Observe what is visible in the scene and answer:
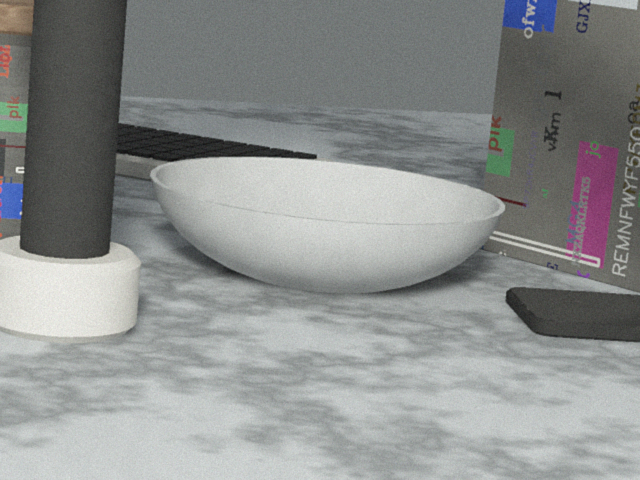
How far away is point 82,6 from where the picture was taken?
714 millimetres

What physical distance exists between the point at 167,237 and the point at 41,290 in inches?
9.89

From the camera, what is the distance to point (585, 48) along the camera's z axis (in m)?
0.957

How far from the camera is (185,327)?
2.554ft

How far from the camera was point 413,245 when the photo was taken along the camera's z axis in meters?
0.828

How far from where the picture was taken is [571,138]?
38.15 inches

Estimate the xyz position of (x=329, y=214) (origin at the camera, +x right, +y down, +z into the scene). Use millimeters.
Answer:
(6, -15, 983)

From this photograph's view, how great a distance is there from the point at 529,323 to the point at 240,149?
16.83 inches

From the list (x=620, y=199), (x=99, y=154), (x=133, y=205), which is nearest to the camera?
(x=99, y=154)

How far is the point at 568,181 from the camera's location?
3.192ft

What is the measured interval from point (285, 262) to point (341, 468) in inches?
9.42

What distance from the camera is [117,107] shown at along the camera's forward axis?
0.739 meters

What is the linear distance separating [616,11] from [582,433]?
13.41 inches

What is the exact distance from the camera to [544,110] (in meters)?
0.981

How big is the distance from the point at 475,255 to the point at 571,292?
12.2 cm

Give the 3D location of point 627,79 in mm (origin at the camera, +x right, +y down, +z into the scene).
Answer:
(170, -89, 939)

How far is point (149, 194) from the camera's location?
1101 millimetres

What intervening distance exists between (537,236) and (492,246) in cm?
3.5

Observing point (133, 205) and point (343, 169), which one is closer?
point (343, 169)

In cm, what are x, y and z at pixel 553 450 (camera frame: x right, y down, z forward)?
(8.9, 8.1, 64.9)

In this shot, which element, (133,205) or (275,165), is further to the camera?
(133,205)

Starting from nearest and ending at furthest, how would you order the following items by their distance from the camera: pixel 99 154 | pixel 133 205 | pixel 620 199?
1. pixel 99 154
2. pixel 620 199
3. pixel 133 205
